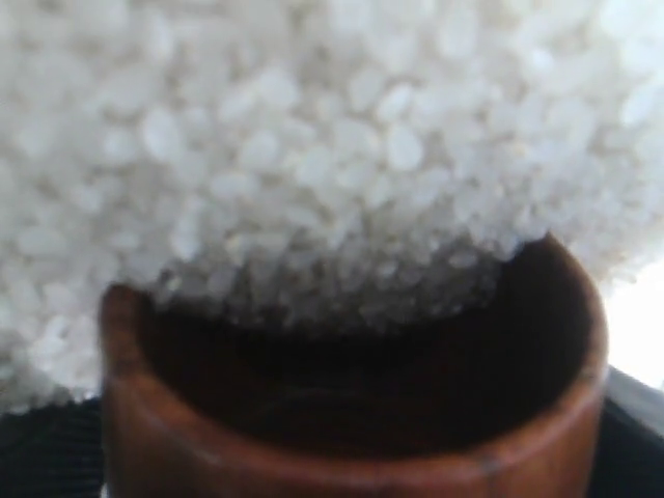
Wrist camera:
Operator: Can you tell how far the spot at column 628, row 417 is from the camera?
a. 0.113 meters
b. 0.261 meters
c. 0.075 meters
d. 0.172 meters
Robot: c. 0.075 meters
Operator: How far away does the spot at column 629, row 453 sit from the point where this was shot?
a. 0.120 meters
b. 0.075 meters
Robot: b. 0.075 meters
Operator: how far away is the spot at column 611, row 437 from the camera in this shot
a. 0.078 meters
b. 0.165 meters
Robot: a. 0.078 meters
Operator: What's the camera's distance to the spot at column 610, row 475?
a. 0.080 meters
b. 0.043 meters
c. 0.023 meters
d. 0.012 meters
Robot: a. 0.080 meters
